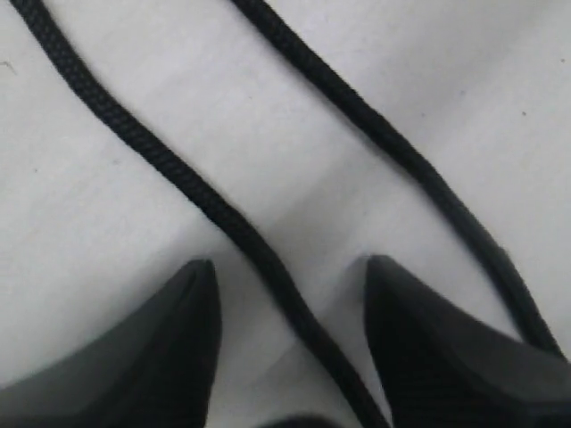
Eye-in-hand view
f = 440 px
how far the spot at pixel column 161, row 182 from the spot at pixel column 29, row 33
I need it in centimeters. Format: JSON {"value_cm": 4.9}
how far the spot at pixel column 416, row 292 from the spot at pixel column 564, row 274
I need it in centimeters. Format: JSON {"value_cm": 5.5}
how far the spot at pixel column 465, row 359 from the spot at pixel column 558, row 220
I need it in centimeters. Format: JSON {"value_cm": 7.2}
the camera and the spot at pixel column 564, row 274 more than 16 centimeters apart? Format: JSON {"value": false}
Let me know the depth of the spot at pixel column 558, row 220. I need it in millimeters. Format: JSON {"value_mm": 121}
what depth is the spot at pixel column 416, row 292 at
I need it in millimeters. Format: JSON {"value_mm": 96}
